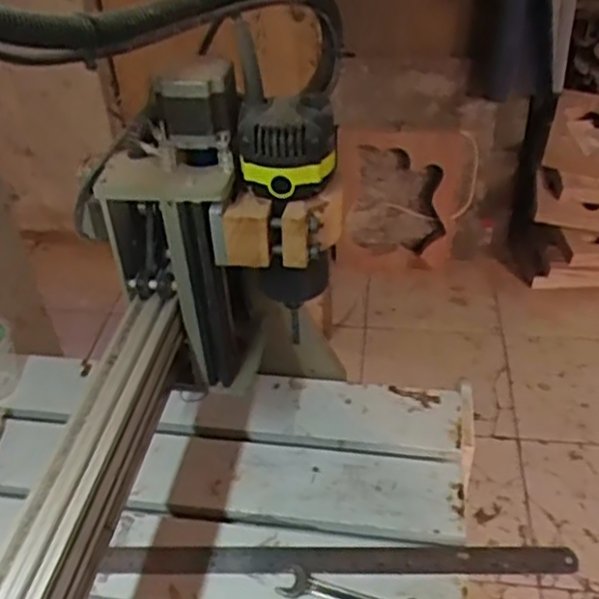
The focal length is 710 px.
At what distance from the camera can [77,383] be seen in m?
0.87

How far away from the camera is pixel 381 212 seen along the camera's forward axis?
2209mm

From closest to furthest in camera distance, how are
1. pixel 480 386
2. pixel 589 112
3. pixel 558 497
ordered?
pixel 558 497 → pixel 480 386 → pixel 589 112

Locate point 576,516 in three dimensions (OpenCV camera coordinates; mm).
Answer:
(609, 477, 1563)

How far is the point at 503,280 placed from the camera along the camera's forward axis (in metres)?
2.20

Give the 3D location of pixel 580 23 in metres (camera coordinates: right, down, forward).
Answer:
(0.761, -0.748, 1.955)

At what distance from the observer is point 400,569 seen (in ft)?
2.10

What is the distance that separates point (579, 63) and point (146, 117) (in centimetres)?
191.7

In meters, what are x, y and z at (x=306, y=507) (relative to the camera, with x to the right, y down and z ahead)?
(0.007, 0.207, 0.703)

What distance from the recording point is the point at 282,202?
22.13 inches

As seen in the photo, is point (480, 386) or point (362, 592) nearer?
point (362, 592)

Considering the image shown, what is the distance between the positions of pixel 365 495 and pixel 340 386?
14.4 centimetres

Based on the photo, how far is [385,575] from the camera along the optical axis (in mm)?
636

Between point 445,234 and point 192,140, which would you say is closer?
point 192,140

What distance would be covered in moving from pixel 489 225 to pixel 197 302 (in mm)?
1660

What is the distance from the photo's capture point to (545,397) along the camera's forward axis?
1.84 meters

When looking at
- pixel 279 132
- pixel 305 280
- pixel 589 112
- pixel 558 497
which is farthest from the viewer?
pixel 589 112

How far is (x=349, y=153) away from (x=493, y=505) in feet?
3.49

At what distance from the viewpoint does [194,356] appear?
2.142 feet

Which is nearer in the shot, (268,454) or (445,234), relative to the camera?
(268,454)

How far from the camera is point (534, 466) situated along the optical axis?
66.76 inches

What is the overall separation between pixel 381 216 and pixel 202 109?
171.8cm

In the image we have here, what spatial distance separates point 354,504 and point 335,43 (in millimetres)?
434
